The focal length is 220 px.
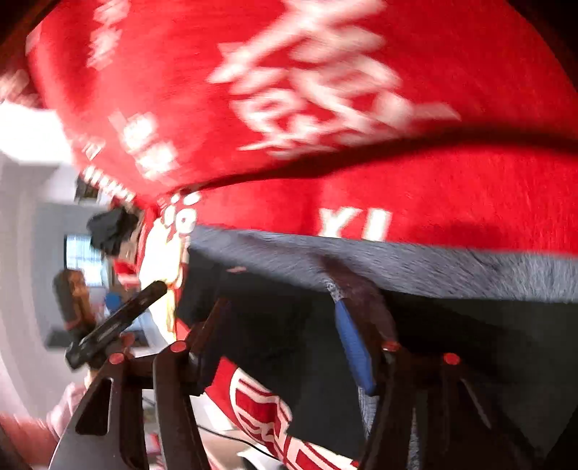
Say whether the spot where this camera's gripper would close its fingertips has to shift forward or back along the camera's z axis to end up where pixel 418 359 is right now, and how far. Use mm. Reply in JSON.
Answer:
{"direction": "back", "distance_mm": 58}

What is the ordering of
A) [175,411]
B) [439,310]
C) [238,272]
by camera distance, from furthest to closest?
1. [238,272]
2. [439,310]
3. [175,411]

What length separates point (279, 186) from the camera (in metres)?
0.296

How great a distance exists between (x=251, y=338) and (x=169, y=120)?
287 millimetres

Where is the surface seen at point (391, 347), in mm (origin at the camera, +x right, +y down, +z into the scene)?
(45, 43, 78)

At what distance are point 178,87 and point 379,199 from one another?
0.727 ft

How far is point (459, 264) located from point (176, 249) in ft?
1.773

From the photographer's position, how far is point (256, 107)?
6.00 inches

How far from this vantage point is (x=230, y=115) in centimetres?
17.0

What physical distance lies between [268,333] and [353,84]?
0.252 meters

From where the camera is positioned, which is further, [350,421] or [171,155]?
[171,155]

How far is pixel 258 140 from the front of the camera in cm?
19.5

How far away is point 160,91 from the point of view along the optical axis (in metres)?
0.168

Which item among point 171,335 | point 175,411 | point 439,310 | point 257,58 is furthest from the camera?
point 171,335

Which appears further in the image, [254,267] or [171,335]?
[171,335]

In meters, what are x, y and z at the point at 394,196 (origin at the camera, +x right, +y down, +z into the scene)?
(0.099, -0.044, 0.178)

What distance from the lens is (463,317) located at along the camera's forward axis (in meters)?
0.127

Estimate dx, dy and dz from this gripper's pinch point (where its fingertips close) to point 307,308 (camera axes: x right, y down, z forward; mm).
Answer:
(22, 26, 85)

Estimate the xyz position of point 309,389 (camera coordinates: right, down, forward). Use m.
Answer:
(0.025, 0.143, 0.188)

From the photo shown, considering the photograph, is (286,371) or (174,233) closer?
(286,371)

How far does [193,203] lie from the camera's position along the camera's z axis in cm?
48.4

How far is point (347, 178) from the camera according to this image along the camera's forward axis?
0.225 meters

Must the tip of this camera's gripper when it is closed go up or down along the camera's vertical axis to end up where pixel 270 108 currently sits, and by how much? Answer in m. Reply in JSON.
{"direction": "up", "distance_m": 0.142}

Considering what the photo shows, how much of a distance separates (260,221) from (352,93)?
0.222 m

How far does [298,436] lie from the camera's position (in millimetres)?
177

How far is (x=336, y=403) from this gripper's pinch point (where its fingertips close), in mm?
120

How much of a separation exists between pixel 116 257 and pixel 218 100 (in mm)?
1460
